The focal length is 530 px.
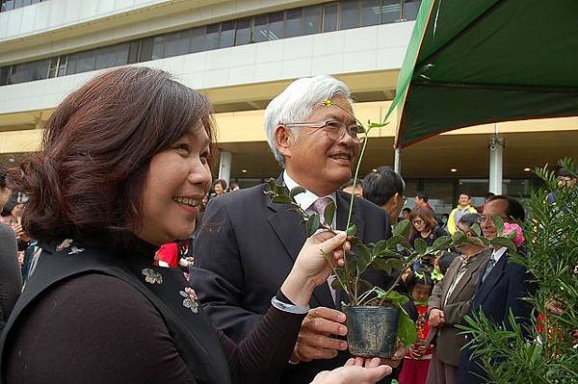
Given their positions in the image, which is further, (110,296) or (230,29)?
(230,29)

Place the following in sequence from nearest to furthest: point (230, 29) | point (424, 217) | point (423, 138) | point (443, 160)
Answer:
point (423, 138) → point (424, 217) → point (443, 160) → point (230, 29)

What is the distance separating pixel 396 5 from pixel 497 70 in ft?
50.0

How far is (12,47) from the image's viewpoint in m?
27.0

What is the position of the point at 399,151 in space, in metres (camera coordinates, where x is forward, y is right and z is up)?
(3.99, 0.83, 0.31)

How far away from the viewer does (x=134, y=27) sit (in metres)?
22.7

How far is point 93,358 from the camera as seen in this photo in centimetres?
96

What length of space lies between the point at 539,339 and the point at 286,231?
931 mm

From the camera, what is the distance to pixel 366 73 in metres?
17.1

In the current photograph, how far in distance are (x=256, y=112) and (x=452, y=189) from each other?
7.91m

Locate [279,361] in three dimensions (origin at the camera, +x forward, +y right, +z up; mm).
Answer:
(1526, -26, -489)

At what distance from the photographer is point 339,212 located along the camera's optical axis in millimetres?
2162

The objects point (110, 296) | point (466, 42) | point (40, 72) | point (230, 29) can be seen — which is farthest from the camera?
point (40, 72)

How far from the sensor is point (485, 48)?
3.10m

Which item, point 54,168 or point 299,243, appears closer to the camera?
point 54,168

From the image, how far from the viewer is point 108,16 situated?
22.5 meters

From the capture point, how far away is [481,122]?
12.6 ft

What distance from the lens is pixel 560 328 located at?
138 cm

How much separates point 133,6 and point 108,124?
22648 millimetres

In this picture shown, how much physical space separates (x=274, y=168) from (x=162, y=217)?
65.8 ft

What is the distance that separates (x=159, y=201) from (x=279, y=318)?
510mm

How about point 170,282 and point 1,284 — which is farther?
point 1,284

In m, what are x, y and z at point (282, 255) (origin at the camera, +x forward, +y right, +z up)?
(1.96, -0.02, -0.23)
